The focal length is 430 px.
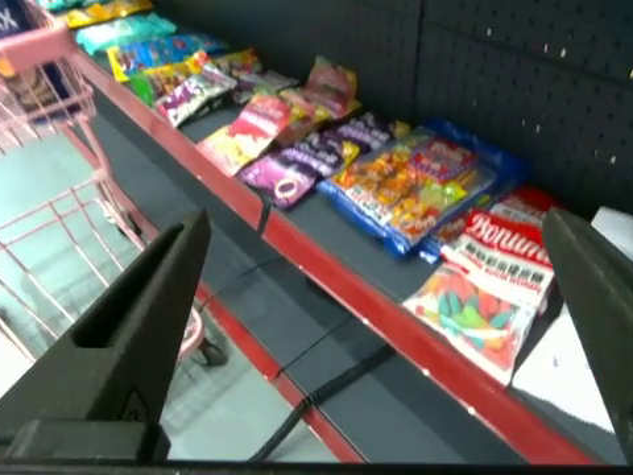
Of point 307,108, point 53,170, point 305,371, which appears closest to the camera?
point 307,108

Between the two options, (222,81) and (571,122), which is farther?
(222,81)

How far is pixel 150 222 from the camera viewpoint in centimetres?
124.5

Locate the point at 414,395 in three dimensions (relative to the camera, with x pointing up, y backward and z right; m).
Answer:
(-0.297, -0.809, 0.187)

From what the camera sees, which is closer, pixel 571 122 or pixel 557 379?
pixel 557 379

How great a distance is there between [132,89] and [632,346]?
0.955 m

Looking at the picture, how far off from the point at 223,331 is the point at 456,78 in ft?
2.444

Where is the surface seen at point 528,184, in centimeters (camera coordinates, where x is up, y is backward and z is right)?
(7.5, -59.5, 29.8)

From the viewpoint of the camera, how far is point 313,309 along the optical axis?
37.84 inches

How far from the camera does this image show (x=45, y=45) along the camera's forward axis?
49.6 cm

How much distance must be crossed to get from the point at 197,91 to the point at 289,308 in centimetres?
48.0

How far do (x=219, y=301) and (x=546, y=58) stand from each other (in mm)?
796

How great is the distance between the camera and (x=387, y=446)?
761mm

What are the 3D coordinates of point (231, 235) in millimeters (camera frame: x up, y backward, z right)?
(4, -1138, -214)

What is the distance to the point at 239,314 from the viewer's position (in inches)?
38.64

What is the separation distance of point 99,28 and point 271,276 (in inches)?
28.03

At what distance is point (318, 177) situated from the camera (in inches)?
24.20

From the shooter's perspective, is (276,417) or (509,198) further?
(276,417)

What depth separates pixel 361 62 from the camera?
74.4 centimetres

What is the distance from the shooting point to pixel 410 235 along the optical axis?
49.1 cm

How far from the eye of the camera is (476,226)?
48.7 centimetres

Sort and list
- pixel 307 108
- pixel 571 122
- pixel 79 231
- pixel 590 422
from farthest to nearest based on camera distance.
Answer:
pixel 79 231 → pixel 307 108 → pixel 571 122 → pixel 590 422

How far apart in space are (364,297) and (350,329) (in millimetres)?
446
